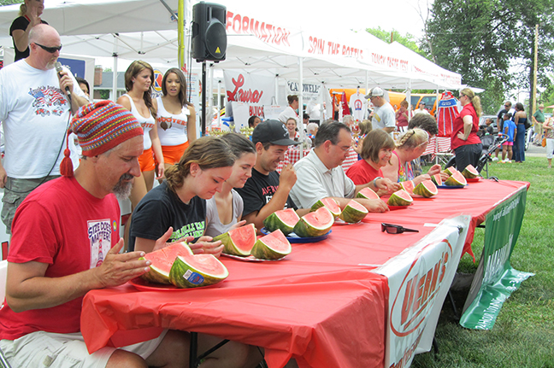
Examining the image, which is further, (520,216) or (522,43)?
(522,43)

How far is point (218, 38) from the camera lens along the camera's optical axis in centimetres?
525

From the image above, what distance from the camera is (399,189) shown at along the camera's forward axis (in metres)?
4.25

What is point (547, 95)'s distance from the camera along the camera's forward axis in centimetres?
4447

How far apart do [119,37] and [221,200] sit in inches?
326

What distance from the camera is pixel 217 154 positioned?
2490 mm

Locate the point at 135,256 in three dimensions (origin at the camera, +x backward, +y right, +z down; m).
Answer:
(-1.70, -0.55, 0.28)

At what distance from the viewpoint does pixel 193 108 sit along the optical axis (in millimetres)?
6039

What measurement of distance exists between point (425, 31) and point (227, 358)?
4479cm

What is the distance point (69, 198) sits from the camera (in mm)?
1885

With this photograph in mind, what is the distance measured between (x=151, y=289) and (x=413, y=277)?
1204mm

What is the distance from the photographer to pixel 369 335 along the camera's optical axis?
1.68 metres

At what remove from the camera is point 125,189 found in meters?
2.01

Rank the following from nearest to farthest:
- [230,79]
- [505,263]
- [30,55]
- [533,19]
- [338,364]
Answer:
1. [338,364]
2. [30,55]
3. [505,263]
4. [230,79]
5. [533,19]

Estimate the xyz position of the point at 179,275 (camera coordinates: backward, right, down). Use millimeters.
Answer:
(-1694, -375, 354)

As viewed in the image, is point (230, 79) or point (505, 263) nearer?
point (505, 263)

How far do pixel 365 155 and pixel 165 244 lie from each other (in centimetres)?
335

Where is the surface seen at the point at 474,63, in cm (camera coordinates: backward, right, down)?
(-3891, 1751, -1071)

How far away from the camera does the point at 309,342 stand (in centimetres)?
135

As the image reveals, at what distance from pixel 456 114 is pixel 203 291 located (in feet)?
26.1

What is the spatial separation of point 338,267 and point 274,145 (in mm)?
1777

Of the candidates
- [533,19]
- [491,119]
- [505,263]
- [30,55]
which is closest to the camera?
[30,55]

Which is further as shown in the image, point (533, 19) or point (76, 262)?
point (533, 19)
